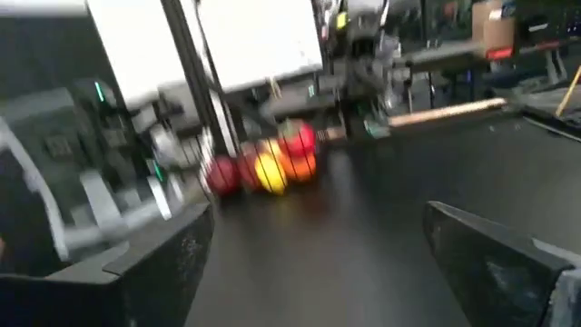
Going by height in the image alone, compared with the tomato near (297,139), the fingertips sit lower.
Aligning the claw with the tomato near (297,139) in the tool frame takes 0.5 centimetres left and 8.8 centimetres down.
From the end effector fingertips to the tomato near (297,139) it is 42.5 centimetres.
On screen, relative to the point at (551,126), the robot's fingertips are lower.
